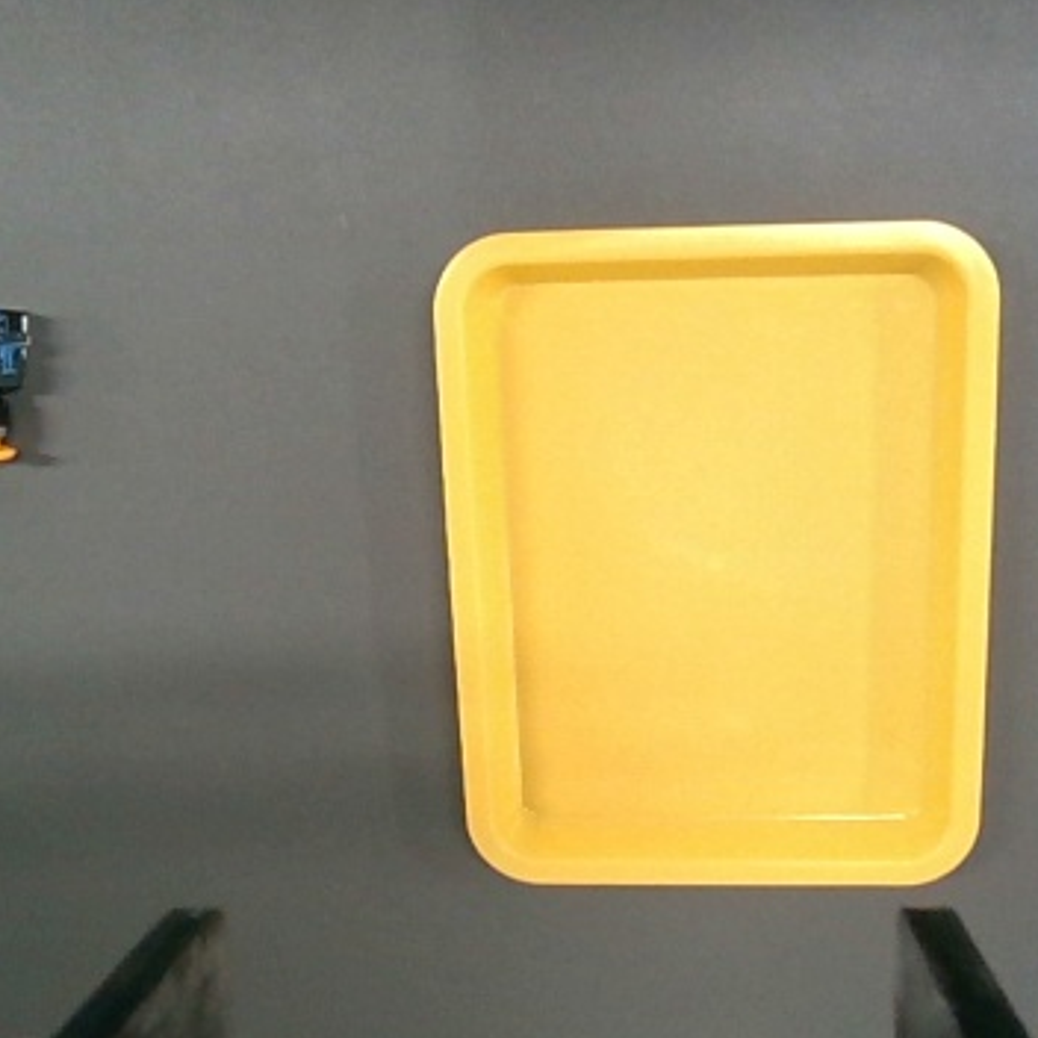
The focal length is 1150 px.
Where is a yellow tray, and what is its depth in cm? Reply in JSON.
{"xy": [720, 432], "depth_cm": 57.6}
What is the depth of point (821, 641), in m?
0.596
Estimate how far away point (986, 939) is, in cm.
62.8
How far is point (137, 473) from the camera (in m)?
0.609
